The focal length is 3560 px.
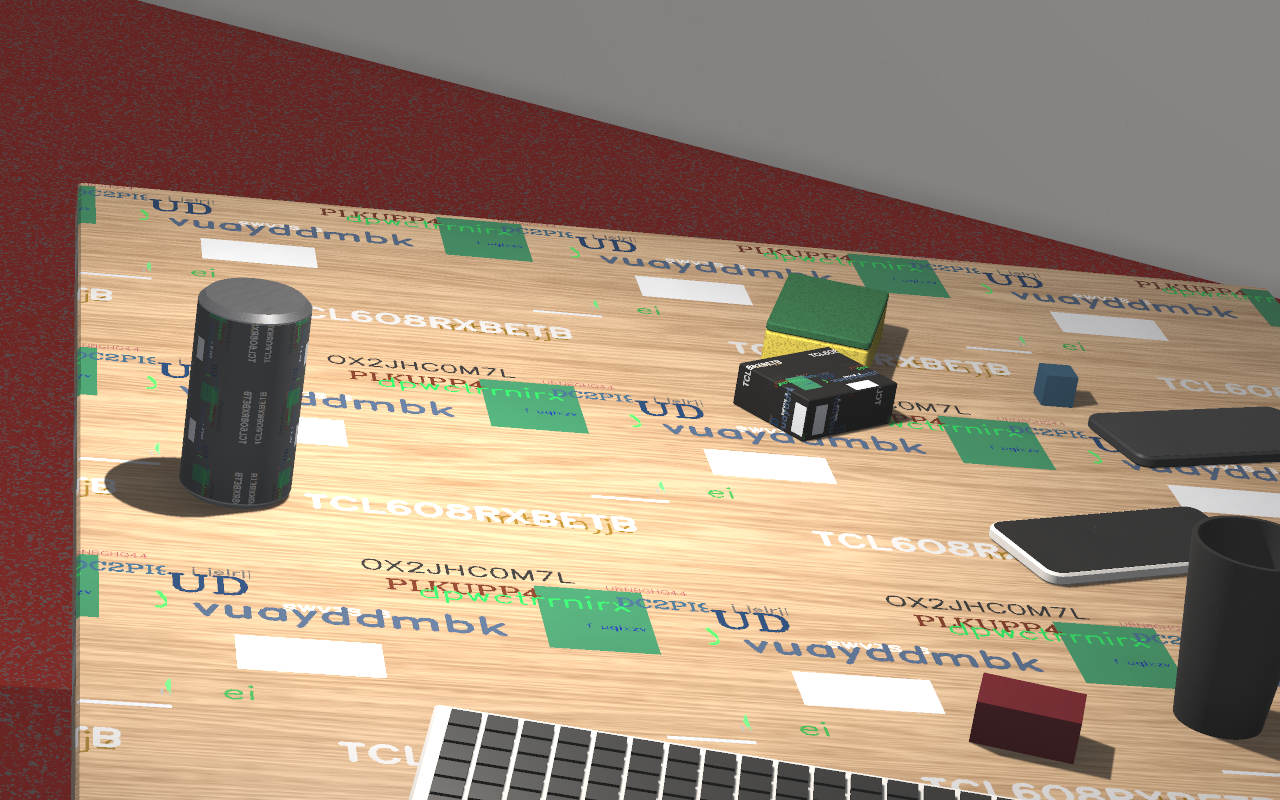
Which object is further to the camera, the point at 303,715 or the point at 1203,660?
the point at 1203,660

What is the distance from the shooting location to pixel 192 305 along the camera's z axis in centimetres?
235.8

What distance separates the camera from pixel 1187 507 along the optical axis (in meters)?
2.260

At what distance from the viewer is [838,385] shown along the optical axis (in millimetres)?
2311

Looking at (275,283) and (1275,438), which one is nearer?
(275,283)

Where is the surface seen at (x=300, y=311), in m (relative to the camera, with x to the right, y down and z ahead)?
(-0.195, -0.051, 2.039)

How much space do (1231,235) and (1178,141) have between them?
6.42 inches

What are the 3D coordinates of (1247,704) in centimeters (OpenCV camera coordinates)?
(33.6, 16.8, 196.5)

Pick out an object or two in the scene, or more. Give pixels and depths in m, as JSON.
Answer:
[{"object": "can", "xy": [245, 392], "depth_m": 2.036}, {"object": "phone", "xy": [1101, 544], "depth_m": 2.184}]

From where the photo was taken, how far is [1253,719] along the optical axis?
1.973 metres

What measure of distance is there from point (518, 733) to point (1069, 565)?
0.459 meters

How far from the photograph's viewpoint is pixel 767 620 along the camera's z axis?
6.666 ft

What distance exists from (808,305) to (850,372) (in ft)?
0.346

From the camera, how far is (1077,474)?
90.85 inches

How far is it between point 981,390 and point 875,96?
3113 mm

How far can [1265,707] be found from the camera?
1975mm

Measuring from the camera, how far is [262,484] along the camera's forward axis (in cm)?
206.3

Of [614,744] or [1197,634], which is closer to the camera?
[614,744]
